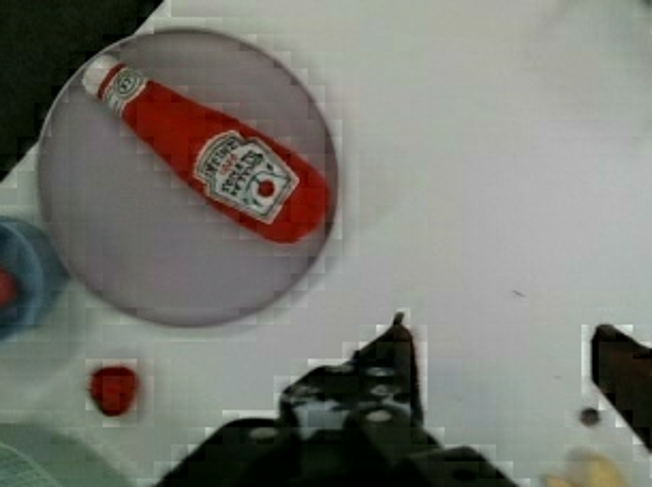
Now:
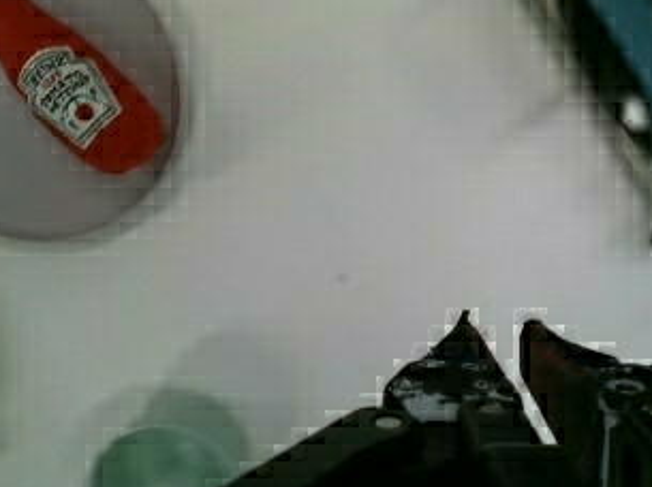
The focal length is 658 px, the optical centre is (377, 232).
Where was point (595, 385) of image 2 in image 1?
on the gripper
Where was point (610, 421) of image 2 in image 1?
on the gripper
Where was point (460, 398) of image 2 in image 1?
on the gripper
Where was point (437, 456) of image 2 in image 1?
on the gripper
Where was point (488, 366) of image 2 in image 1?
on the gripper
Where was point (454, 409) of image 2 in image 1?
on the gripper
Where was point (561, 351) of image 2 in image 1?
on the gripper
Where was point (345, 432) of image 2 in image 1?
on the gripper
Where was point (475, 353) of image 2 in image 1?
on the gripper
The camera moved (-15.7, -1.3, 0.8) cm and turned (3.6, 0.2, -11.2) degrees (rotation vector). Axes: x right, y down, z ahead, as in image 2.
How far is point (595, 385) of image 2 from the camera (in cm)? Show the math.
In image 1: it moves with the camera, so can't triangulate
Depth ~ 12.8 cm
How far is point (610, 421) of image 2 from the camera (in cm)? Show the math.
In image 1: it moves with the camera, so can't triangulate
Depth ~ 11.9 cm
